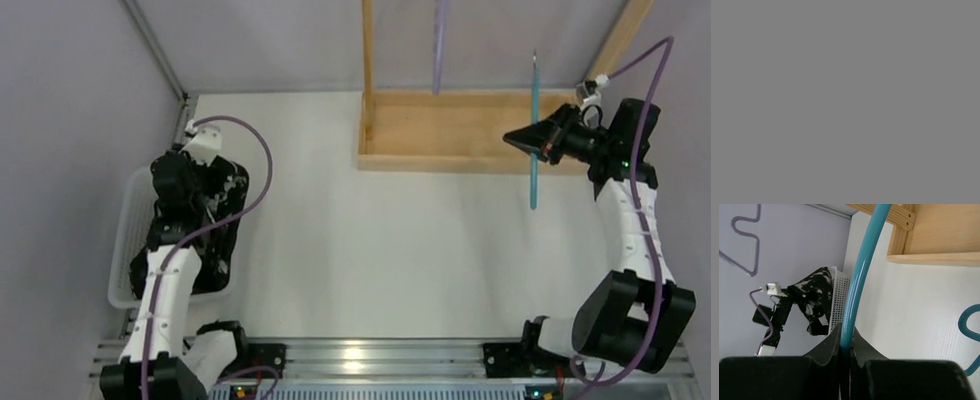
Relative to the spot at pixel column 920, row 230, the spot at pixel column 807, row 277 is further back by 27 cm.
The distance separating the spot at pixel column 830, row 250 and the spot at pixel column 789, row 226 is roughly 26 cm.
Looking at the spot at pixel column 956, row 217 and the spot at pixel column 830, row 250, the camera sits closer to the spot at pixel column 956, row 217.
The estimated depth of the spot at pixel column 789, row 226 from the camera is 85 cm.
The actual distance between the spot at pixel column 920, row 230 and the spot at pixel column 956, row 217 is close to 10 cm.
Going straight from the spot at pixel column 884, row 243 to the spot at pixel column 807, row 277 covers 35 cm.
